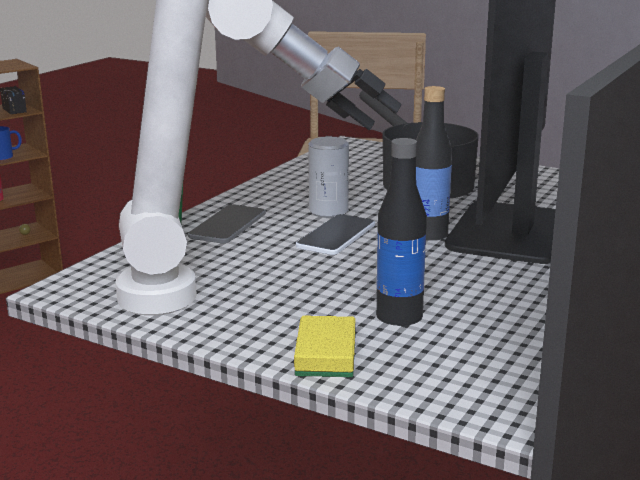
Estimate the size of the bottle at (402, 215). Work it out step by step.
True size ~ 23.6 cm
Edge pixels: (398, 325), (405, 138)
Size in the image = sqrt((405 - 398)**2 + (325 - 138)**2) = 187 px
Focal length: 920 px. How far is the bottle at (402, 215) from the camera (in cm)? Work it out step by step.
Depth = focal length * true size / size in the image = 920 * 23.6 / 187 = 116.1 cm
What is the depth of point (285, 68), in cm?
584.8
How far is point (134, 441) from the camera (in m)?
2.420
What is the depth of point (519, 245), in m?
1.377
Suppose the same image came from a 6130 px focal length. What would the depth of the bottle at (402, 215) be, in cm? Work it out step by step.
Depth = focal length * true size / size in the image = 6130 * 23.6 / 187 = 773.6 cm
